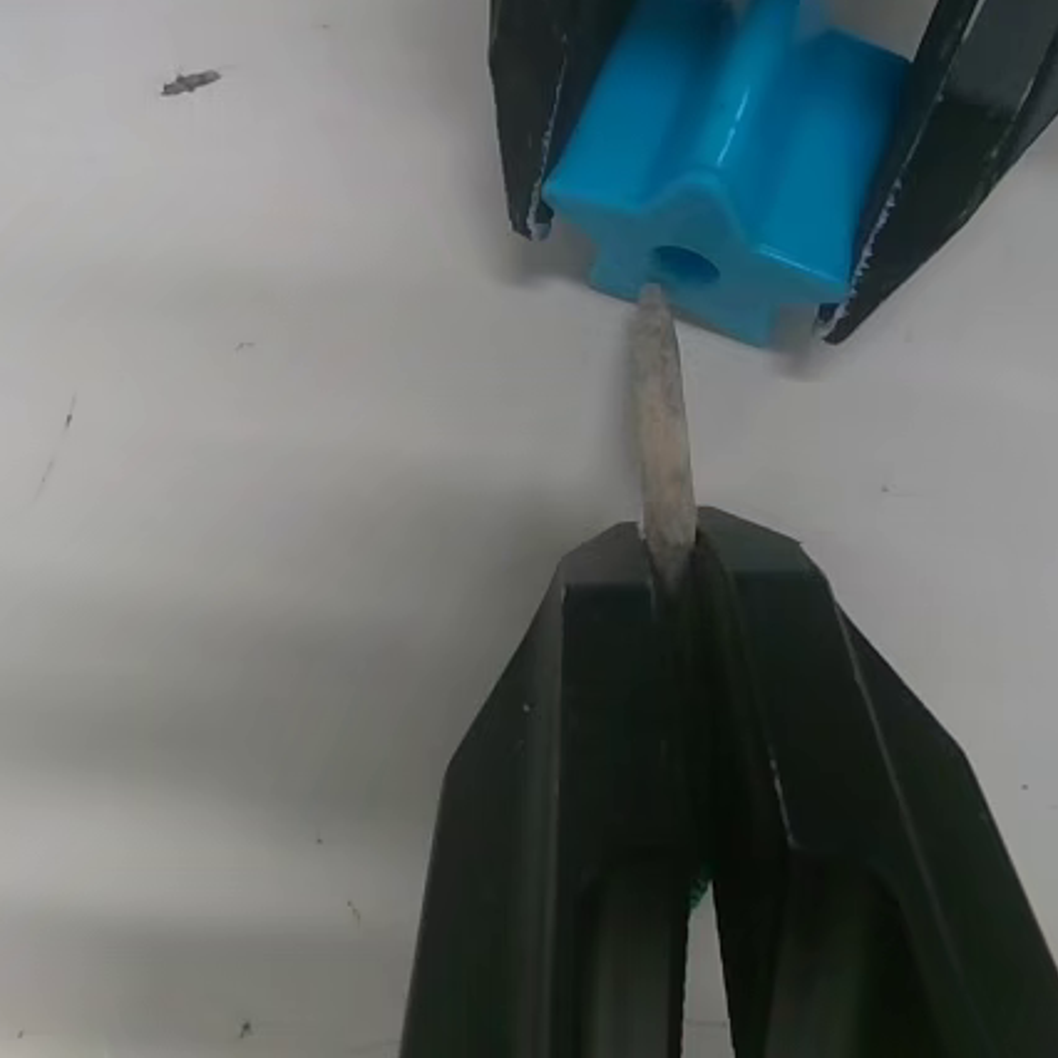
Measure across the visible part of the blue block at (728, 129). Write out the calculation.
Physical size: about 3.1 cm
Edges: (594, 82), (873, 181)
Apparent size = sqrt((873 - 594)^2 + (181 - 82)^2) = 296 px
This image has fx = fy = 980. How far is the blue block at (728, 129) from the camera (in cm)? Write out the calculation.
Depth = focal length * physical size / apparent size = 980 * 3.1 / 296 = 10.3 cm
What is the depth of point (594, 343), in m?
0.116
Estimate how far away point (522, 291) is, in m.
0.118
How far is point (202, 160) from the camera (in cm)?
12.5
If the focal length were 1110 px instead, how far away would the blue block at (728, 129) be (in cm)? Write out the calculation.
Depth = focal length * physical size / apparent size = 1110 * 3.1 / 296 = 11.6 cm
